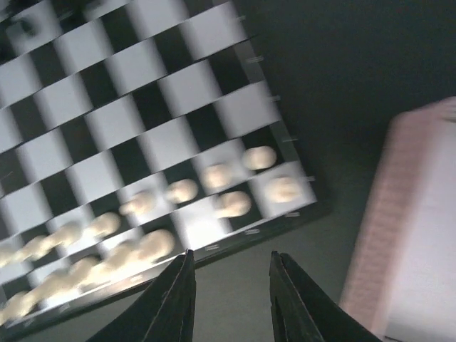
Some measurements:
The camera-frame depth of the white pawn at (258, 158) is 0.20 m.
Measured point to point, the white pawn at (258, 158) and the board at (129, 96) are 0.11 m apart.
